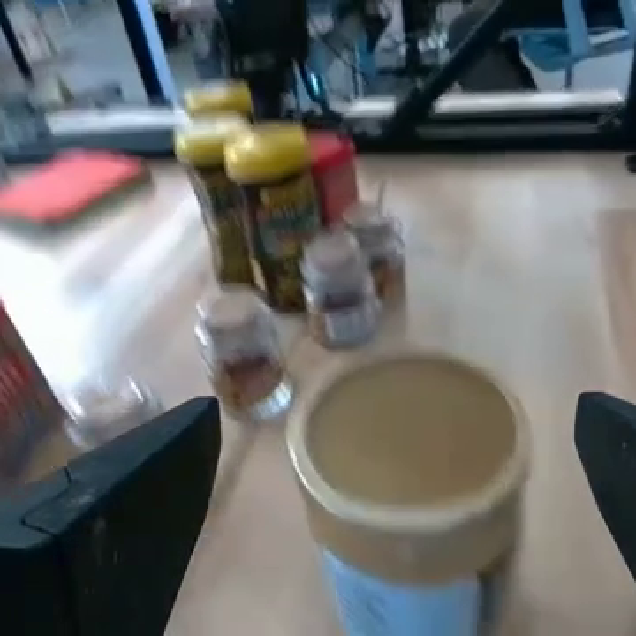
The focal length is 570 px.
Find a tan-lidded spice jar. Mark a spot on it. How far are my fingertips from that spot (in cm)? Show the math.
Where the fingertips would meet: pixel (393, 422), depth ≈ 11.0 cm
Tan-lidded spice jar: pixel (410, 449), depth ≈ 13.6 cm
Forward = object depth - fingertip depth = 13.6 - 11.0 = 2.6 cm
Right of the fingertips ≈ 0.7 cm
Down from the fingertips ≈ 1.1 cm
Distance = sqrt(forward^2 + right^2 + down^2) = sqrt(2.6^2 + 0.7^2 + 1.1^2) = 2.9 cm
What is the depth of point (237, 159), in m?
0.32
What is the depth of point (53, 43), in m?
4.38
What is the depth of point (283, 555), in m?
0.24
